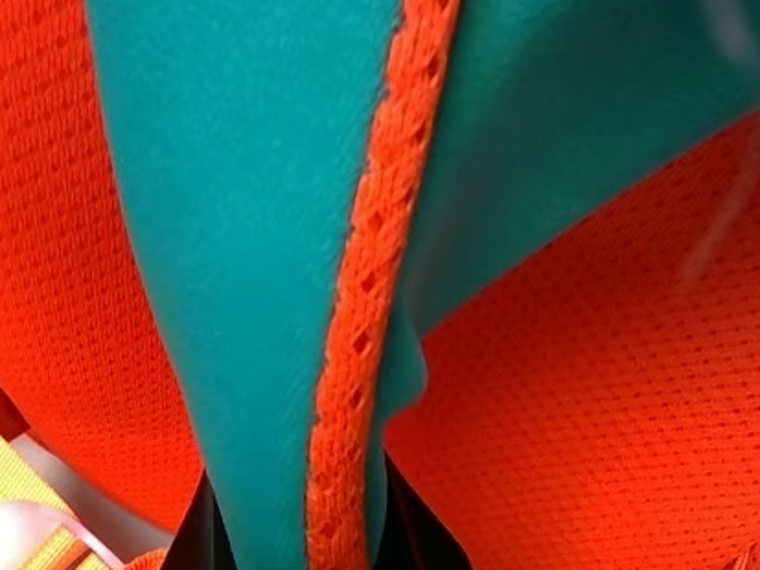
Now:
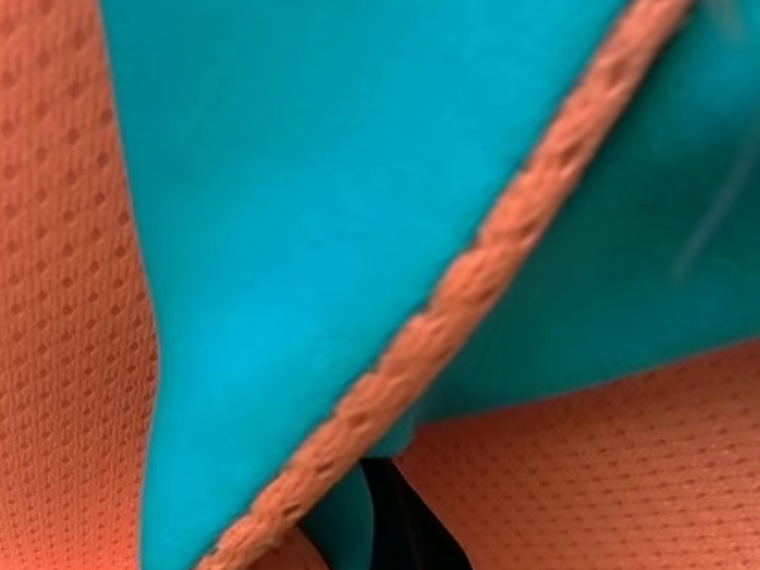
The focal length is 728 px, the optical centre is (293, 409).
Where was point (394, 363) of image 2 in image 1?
moved
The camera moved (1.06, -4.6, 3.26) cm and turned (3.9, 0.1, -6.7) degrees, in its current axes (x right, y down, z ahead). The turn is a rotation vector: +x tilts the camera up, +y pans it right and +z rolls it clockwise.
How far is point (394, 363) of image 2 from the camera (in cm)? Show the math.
Match in image 1: it moved, so can't triangulate
Depth ≈ 6.5 cm
